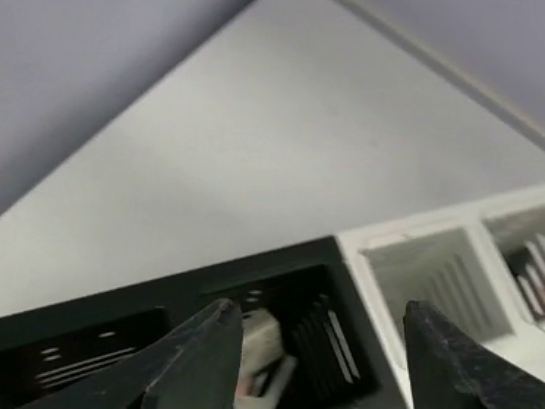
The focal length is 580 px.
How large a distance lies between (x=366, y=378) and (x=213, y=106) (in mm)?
302

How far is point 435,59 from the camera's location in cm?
64.5

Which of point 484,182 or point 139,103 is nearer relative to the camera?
point 139,103

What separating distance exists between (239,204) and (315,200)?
6.6cm

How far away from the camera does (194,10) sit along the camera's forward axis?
1.776ft

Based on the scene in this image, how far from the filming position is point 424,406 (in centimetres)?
11.3

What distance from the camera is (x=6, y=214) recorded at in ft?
1.403

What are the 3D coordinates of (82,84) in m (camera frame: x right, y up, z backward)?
(-0.141, 0.089, -0.458)

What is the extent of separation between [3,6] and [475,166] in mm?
416

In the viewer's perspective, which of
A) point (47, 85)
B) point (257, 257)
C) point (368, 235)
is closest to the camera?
point (257, 257)

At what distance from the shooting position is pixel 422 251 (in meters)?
0.366

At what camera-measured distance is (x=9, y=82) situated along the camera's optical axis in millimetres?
386

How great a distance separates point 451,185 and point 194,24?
285mm

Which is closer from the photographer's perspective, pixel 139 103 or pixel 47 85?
pixel 47 85

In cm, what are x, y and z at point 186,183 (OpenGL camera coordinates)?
(-6.7, 1.6, -47.2)

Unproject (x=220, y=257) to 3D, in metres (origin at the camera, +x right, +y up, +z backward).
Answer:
(-0.039, -0.041, -0.446)

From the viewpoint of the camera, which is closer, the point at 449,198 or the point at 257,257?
the point at 257,257

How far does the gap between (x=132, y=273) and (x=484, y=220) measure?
24.8cm

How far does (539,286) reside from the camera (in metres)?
0.409

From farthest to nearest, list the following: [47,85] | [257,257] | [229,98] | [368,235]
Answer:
[229,98], [47,85], [368,235], [257,257]

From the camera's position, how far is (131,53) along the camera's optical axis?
493 mm

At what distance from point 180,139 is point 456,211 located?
24.3 cm

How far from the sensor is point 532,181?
1.851 ft
